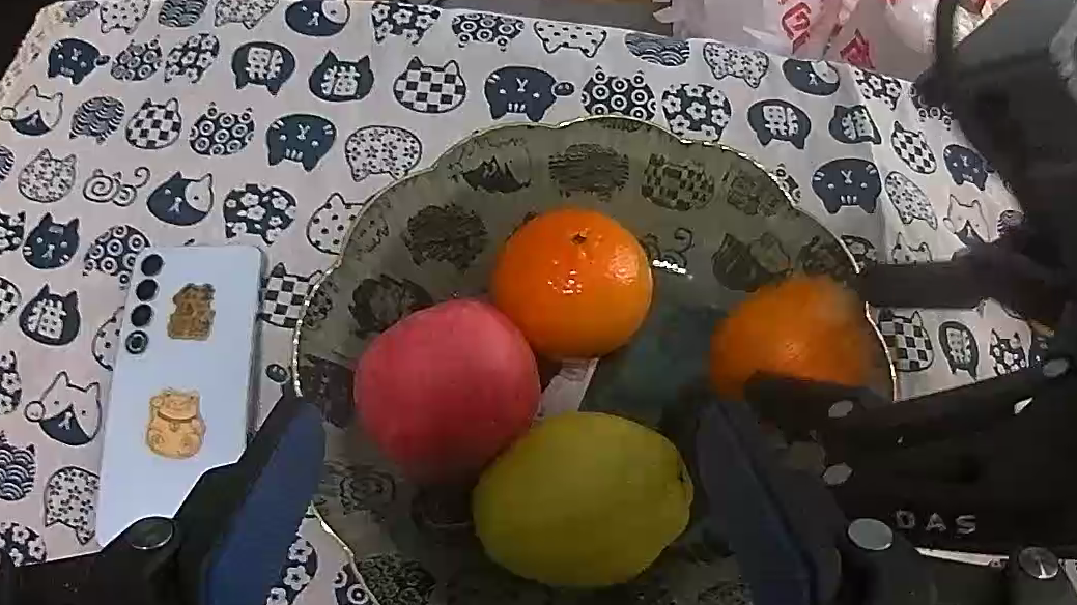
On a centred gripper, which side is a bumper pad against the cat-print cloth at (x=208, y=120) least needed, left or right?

Right

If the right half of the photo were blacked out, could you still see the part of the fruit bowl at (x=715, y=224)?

No

